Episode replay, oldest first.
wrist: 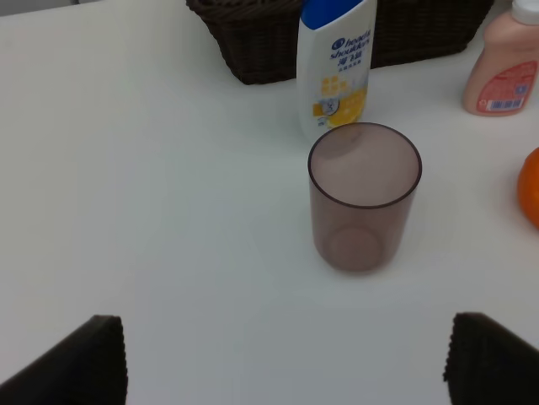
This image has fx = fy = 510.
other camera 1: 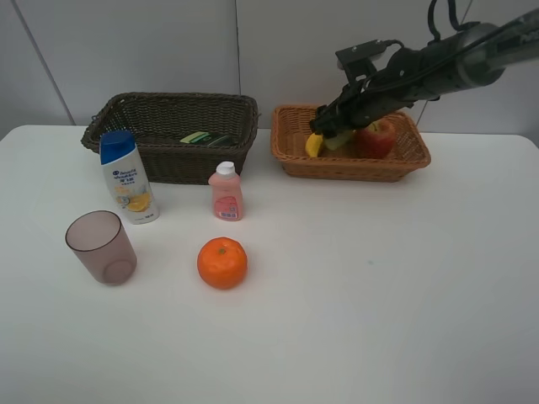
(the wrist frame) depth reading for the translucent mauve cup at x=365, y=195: 367 mm.
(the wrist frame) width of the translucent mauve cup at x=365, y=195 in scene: 67 mm.
